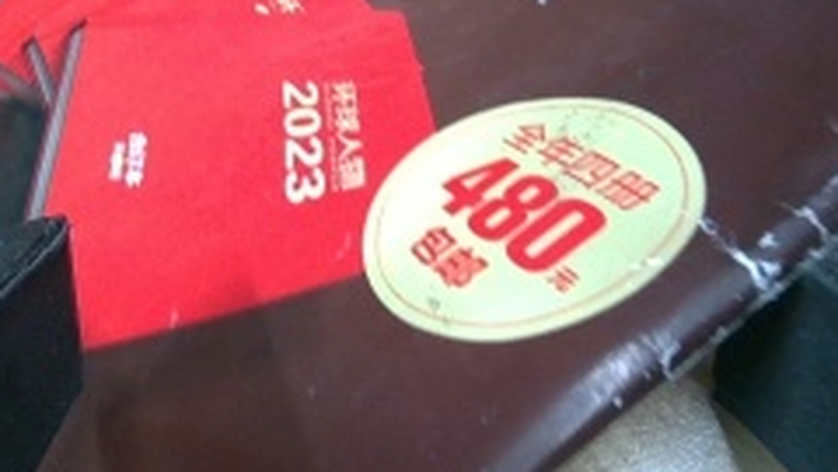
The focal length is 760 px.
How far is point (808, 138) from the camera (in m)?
0.09
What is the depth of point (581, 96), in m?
0.10
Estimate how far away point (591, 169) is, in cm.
9.4
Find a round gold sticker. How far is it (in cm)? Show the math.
Position in the image: (535, 215)
Opposite edges: (367, 272), (695, 162)
Apparent size = √((695 - 367)² + (272 - 162)²) = 346 px
Real size ≈ 4.2 cm
Depth = focal length × real size / apparent size = 760 × 4.2 / 346 = 9.2 cm
